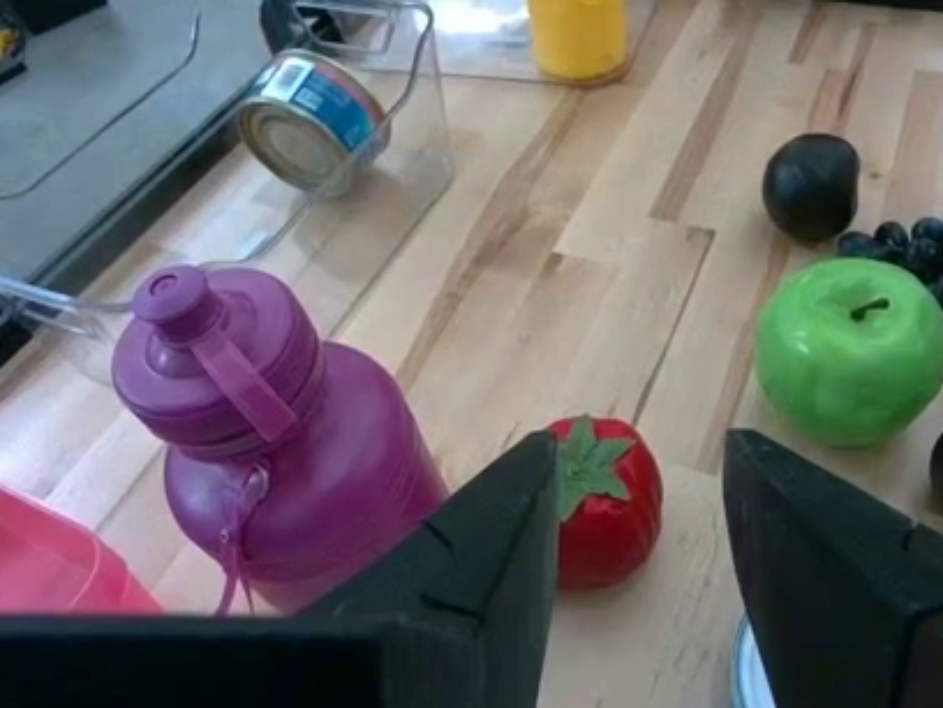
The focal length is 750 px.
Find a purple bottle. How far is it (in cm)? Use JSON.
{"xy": [301, 470], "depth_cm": 19.8}
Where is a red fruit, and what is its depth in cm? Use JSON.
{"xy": [609, 468], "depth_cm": 28.1}
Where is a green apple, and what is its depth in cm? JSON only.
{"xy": [856, 329], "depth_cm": 30.1}
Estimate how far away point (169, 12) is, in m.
2.630
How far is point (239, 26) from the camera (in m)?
2.510
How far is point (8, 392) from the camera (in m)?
0.417
